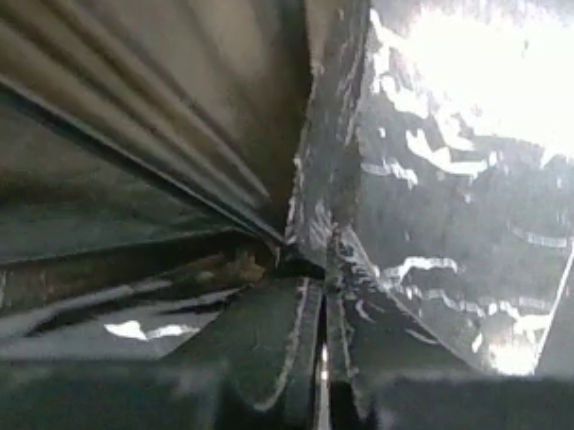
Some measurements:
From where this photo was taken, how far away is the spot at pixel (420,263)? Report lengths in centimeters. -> 32.7 centimeters
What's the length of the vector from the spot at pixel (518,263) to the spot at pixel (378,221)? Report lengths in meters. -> 0.064 meters
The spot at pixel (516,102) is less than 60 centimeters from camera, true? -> Yes
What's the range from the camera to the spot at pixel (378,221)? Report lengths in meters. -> 0.328 meters
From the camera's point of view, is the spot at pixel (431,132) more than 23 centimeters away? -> Yes
